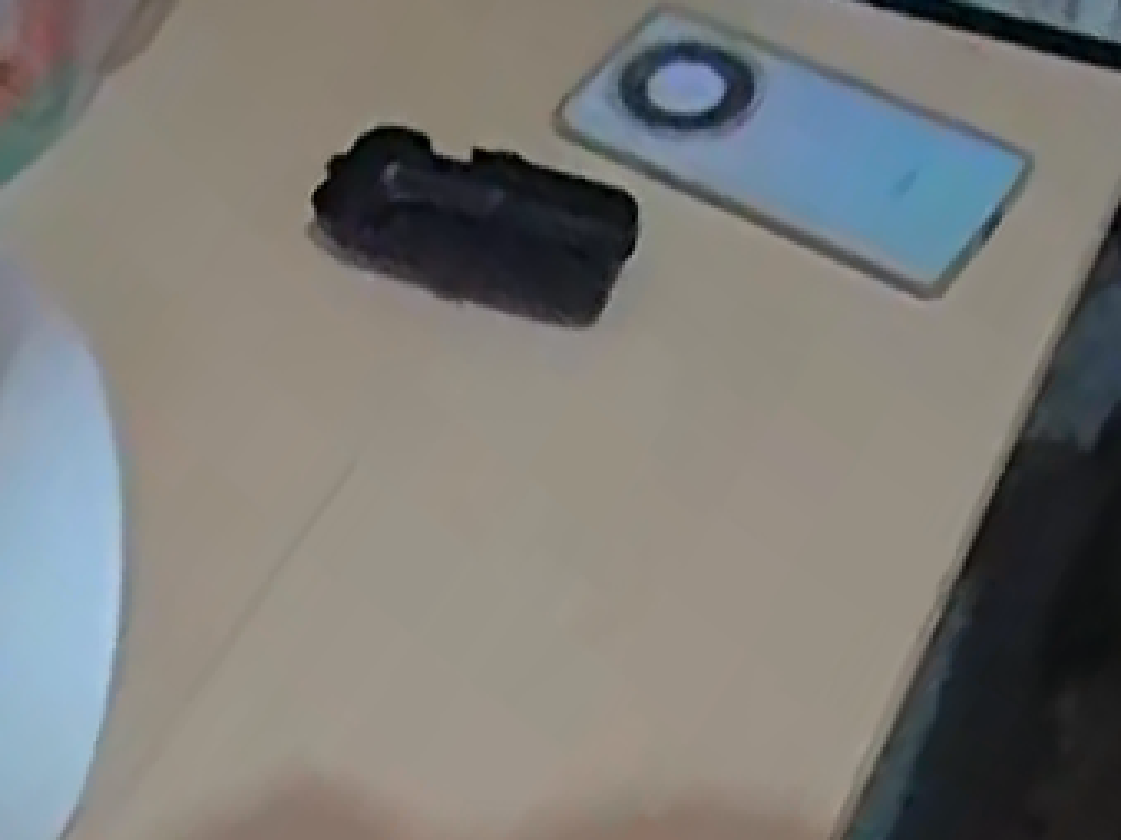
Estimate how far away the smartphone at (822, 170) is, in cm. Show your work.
Edges: (601, 63), (990, 234)
Real span across the view ~ 15.8 cm
Span in the image = sqrt((990 - 601)**2 + (234 - 63)**2) = 425 px
Focal length ~ 1860 px
Depth = focal length * real span / span in the image = 1860 * 15.8 / 425 = 69.1 cm
